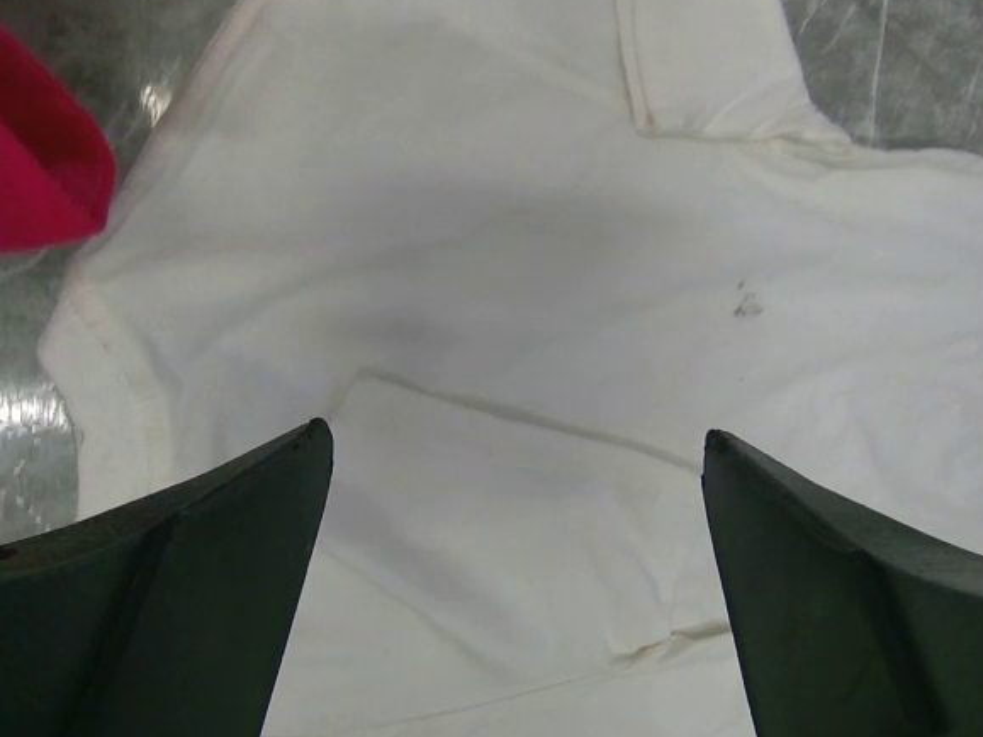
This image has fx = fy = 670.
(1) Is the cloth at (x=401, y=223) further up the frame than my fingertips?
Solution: Yes.
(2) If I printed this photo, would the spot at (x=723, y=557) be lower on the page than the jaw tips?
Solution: Yes.
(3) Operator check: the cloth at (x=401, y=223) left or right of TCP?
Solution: From what I can see, left.
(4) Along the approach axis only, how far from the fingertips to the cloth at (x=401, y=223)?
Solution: 0.116 metres in the pointing direction.
